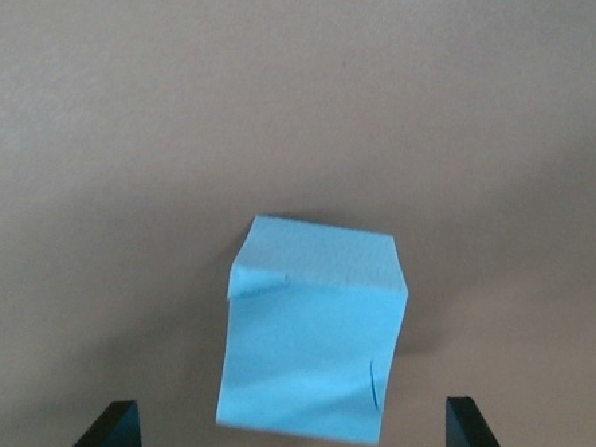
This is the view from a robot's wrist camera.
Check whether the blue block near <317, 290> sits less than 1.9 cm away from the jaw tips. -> no
